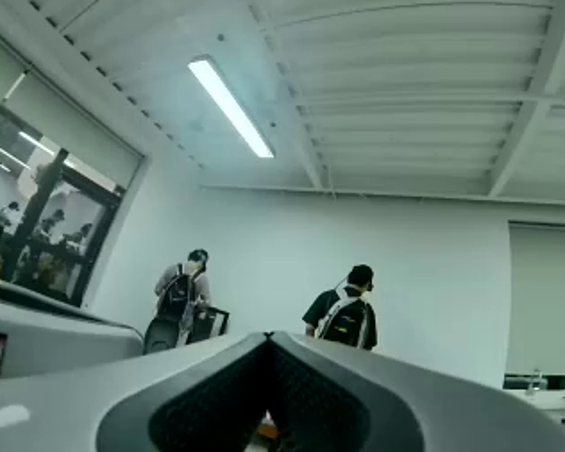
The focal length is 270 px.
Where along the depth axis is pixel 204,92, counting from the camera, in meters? About 2.406 m
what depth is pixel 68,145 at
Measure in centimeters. About 247.7 cm
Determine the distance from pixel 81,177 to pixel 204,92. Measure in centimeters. About 183.6 cm
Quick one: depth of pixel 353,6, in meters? About 1.333 m
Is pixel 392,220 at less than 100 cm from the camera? No
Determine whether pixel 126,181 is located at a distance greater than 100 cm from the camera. Yes
